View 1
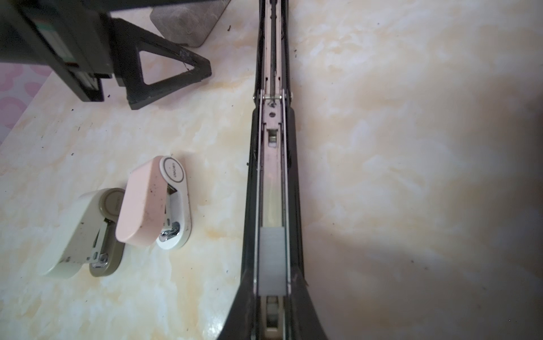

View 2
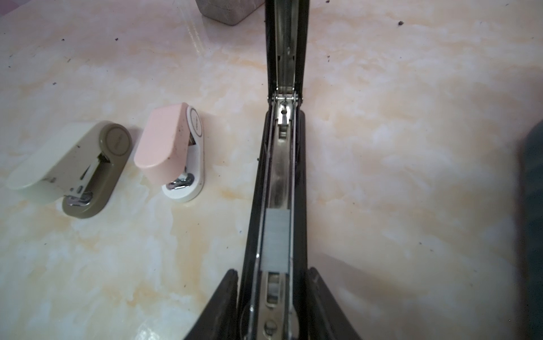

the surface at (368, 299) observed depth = 100 millimeters.
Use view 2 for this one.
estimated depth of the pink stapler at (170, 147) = 108 millimeters.
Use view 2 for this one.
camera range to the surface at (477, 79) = 160 millimeters.
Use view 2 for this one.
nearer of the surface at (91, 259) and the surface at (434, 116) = The surface at (91, 259).
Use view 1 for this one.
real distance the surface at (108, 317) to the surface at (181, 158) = 127 millimeters.
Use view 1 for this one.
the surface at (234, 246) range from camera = 129 millimeters.
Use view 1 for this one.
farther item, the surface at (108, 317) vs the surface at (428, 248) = The surface at (108, 317).
